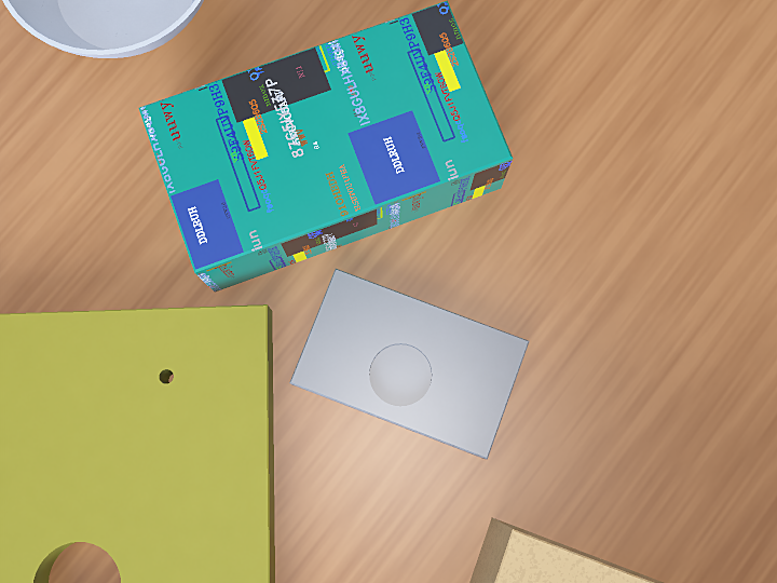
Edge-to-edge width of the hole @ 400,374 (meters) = 0.024
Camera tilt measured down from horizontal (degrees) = 79
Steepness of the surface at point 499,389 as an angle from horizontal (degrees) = 0
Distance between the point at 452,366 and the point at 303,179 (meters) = 0.089
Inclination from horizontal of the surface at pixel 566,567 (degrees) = 0
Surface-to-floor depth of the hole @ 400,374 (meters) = 0.003
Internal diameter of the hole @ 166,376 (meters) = 0.005
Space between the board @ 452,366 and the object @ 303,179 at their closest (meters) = 0.009
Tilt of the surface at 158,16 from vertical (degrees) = 90
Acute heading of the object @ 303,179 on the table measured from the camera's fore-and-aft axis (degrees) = 71
